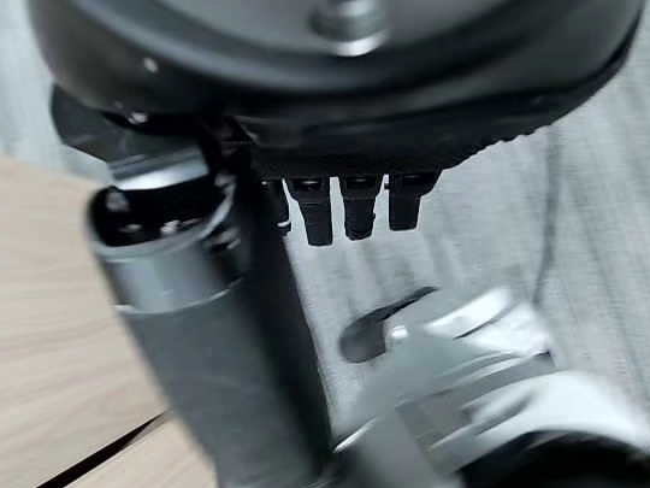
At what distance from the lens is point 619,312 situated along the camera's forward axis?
1.729ft

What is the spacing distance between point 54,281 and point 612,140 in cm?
79.2

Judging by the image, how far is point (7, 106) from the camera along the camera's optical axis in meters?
0.720

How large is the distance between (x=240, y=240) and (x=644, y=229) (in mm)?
661

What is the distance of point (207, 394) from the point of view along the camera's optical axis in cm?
6.6

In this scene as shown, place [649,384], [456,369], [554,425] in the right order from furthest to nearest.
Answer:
[649,384], [456,369], [554,425]

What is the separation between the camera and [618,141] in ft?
1.777

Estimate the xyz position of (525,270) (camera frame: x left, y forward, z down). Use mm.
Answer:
(-296, 547, 40)

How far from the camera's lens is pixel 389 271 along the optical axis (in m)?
0.576

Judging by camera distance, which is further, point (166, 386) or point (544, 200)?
point (544, 200)

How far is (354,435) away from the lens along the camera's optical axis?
0.449 ft

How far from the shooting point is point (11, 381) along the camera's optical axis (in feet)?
1.224

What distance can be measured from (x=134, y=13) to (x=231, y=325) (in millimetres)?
44

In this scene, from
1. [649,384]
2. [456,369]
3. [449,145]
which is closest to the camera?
[449,145]

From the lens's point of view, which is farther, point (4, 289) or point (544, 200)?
point (544, 200)

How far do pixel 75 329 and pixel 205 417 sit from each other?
51.6 centimetres

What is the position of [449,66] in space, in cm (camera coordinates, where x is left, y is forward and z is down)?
(-1.5, 4.7, -2.1)

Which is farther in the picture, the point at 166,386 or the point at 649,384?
the point at 649,384

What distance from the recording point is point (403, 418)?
13.6 centimetres

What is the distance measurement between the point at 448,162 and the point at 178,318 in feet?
0.192

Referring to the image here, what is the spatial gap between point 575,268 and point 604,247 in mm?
48

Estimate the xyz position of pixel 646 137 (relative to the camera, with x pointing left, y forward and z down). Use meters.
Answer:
(-0.453, 0.536, -0.148)

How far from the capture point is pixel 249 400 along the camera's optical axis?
0.068 meters
